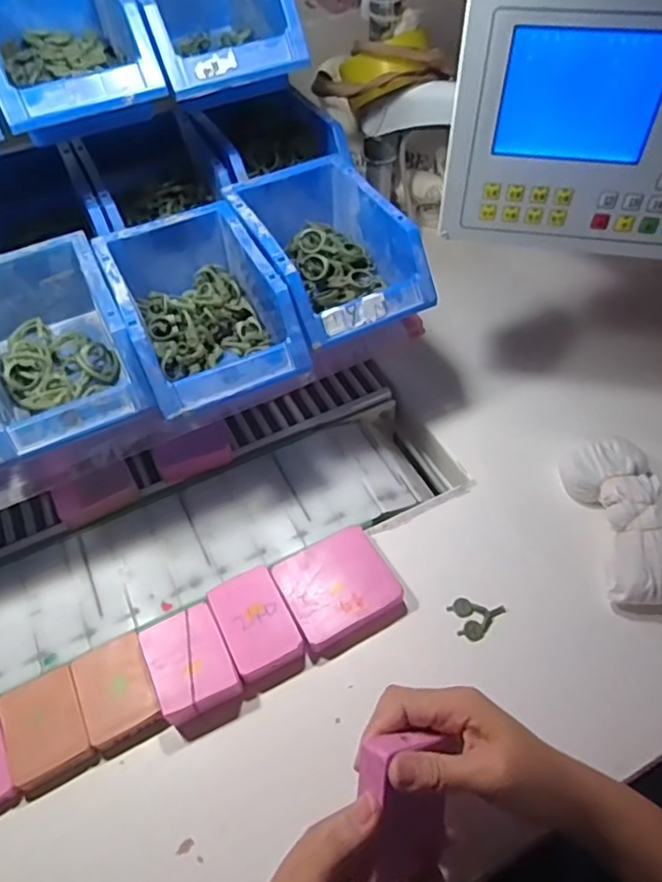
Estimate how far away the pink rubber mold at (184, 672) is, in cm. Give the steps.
Edge pixels: (167, 617), (215, 729)
Physical size ≈ 9.2 cm
Apparent size = √((215 − 167)² + (729 − 617)²) = 122 px
Focal length ≈ 600 px
Depth = focal length × physical size / apparent size = 600 × 9.2 / 122 = 45.2 cm
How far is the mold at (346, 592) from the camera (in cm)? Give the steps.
Edge pixels: (293, 617), (389, 564)
Physical size ≈ 9.0 cm
Apparent size = √((389 − 293)² + (617 − 564)²) = 110 px
Depth = focal length × physical size / apparent size = 600 × 9.0 / 110 = 49.1 cm
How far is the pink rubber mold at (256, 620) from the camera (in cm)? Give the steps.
Edge pixels: (233, 577), (284, 679)
Physical size ≈ 9.0 cm
Apparent size = √((284 − 233)² + (679 − 577)²) = 114 px
Depth = focal length × physical size / apparent size = 600 × 9.0 / 114 = 47.4 cm
